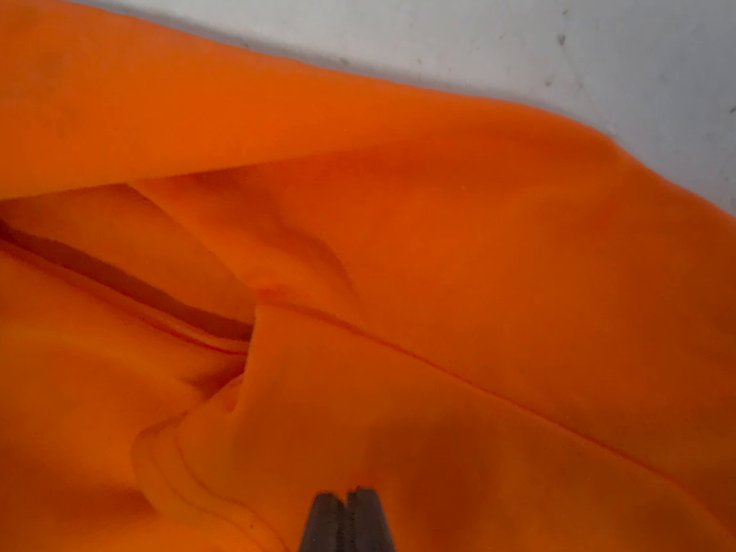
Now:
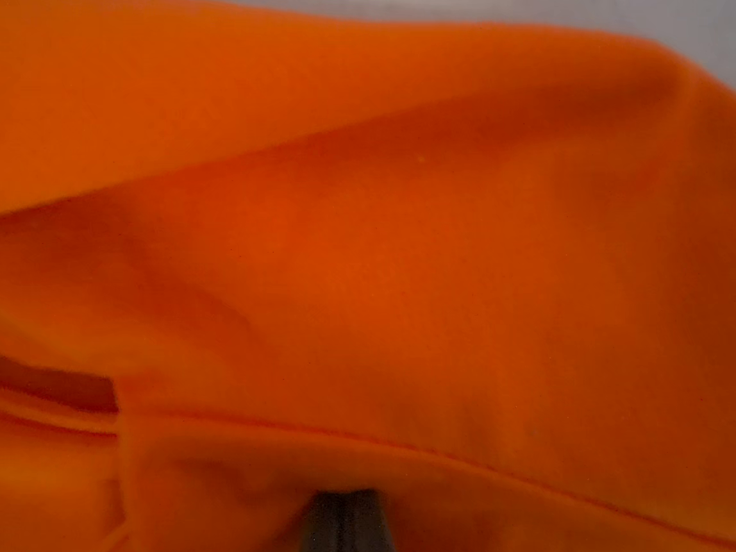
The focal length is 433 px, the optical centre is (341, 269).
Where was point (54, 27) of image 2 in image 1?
[254, 74]
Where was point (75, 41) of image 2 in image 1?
[264, 82]
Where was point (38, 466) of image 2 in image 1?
[179, 346]
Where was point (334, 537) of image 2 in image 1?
on the gripper
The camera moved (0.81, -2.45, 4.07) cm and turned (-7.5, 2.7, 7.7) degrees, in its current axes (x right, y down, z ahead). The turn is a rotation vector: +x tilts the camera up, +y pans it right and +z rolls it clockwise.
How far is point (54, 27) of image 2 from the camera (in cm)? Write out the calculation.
Same point in image 1: (254, 74)
Lens distortion: small, but non-square pixels can throw off triangulation
Depth by eye ≈ 6.6 cm
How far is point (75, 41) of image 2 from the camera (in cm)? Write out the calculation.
Same point in image 1: (264, 82)
Lens distortion: small, but non-square pixels can throw off triangulation
Depth by eye ≈ 6.6 cm
